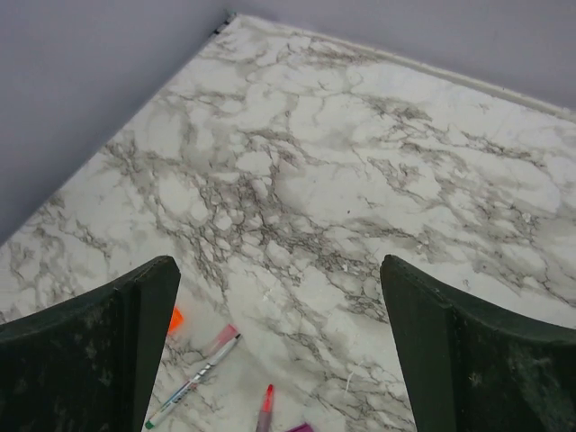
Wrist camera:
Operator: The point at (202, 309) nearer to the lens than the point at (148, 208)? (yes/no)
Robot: yes
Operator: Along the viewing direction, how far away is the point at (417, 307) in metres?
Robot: 0.106 meters
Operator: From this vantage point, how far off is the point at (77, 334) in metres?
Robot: 0.081 meters
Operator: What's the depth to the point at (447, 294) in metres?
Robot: 0.097 meters
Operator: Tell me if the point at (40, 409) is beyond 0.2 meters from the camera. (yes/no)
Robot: no
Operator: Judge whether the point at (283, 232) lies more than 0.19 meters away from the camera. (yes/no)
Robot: yes
